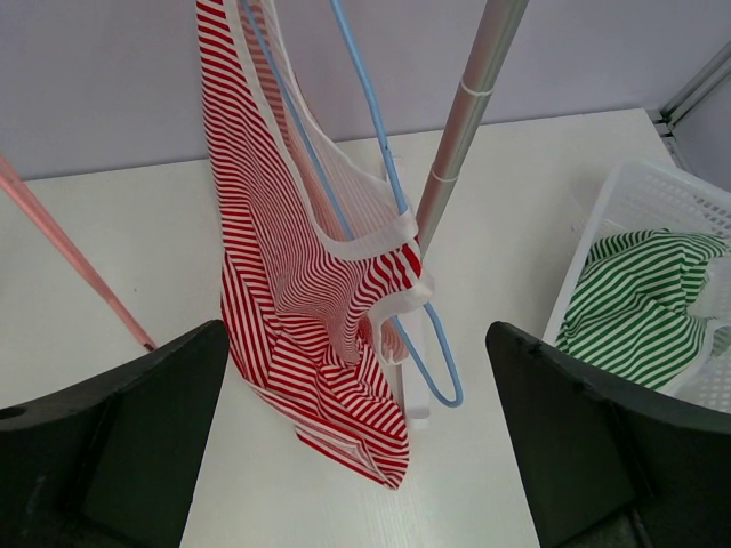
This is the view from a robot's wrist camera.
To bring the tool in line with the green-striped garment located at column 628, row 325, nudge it right.
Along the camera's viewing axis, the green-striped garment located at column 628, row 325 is 47.9 cm out.
